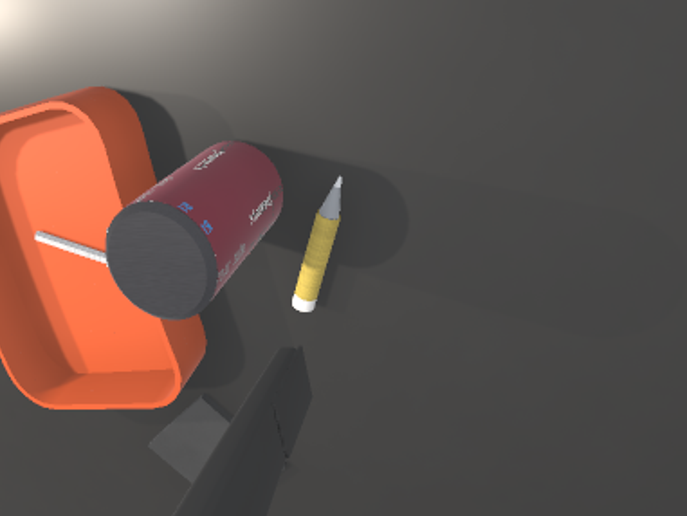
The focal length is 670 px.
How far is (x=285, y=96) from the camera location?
412 millimetres

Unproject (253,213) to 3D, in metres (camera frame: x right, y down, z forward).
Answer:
(-0.052, -0.025, 0.383)

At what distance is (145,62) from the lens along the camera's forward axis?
42.4 cm

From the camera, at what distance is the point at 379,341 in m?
0.471

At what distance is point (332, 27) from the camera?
0.388m

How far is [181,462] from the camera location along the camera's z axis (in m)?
0.558

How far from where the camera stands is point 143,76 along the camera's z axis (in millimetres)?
428

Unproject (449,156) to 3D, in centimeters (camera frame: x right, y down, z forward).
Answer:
(6.5, -6.2, 40.5)

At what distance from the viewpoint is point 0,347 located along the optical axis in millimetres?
497

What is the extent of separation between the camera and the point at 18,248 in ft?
1.667

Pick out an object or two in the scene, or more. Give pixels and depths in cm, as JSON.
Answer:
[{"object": "tray", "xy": [51, 287], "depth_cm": 51.6}, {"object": "can", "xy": [193, 230], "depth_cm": 32.6}, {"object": "tile", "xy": [192, 437], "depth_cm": 54.1}, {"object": "marker", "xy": [318, 251], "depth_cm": 43.4}, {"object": "hex key", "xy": [71, 246], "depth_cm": 48.6}]
